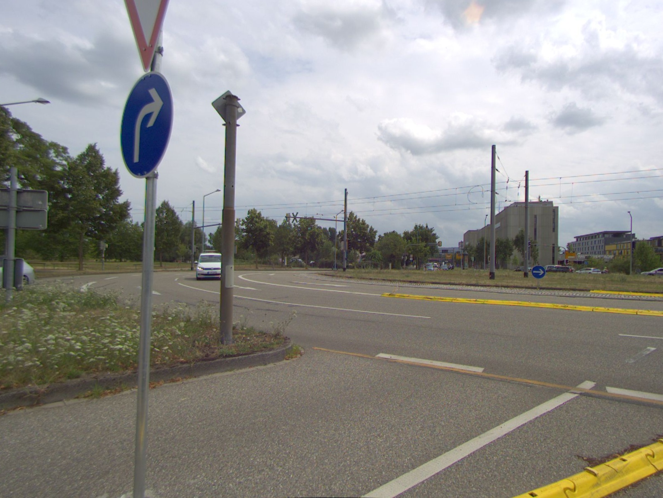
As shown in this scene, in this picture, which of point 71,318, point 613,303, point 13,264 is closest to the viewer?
point 71,318

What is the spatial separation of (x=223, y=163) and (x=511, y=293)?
1195cm

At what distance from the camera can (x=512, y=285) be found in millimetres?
17626

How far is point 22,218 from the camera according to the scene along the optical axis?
34.9 ft

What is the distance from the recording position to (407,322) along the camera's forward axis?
839 centimetres

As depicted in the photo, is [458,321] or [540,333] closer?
[540,333]

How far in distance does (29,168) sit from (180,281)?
77.2 feet

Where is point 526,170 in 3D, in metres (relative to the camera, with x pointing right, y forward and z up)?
(16.37, 34.30, 6.29)

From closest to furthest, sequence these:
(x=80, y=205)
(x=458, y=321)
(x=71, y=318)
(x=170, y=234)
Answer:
(x=71, y=318) < (x=458, y=321) < (x=80, y=205) < (x=170, y=234)

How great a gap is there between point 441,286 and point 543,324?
910 cm

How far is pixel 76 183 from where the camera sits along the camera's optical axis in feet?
112

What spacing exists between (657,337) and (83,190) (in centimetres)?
3823

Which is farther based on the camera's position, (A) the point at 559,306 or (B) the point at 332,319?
(A) the point at 559,306

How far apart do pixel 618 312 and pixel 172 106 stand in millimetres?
11718

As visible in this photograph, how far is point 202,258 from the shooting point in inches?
1006

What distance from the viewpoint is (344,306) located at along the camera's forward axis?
11.0m

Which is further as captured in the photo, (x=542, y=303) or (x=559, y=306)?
(x=542, y=303)

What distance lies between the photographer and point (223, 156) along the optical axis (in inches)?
247

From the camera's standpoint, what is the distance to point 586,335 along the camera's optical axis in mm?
7432

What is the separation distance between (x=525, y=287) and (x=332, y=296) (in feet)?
28.7

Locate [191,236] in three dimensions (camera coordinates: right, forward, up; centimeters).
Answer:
(-1800, 5247, 155)

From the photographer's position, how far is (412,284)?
18.4 m

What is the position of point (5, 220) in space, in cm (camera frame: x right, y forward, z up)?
(-837, 1052, 69)
